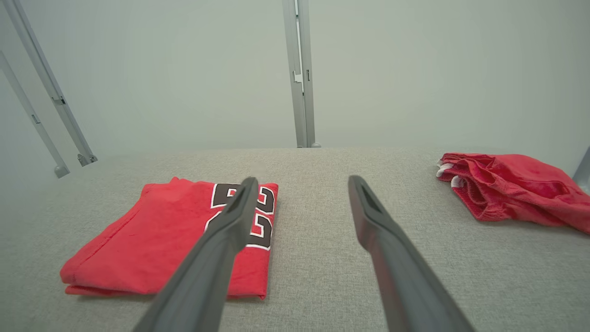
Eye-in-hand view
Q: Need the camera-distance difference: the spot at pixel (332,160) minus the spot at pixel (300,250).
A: ~7.3 inches
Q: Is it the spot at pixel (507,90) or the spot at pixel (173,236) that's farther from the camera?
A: The spot at pixel (507,90)
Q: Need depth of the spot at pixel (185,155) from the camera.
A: ~21.4 inches
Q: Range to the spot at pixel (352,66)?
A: ~28.3 inches
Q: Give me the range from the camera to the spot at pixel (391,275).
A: ~2.5 inches
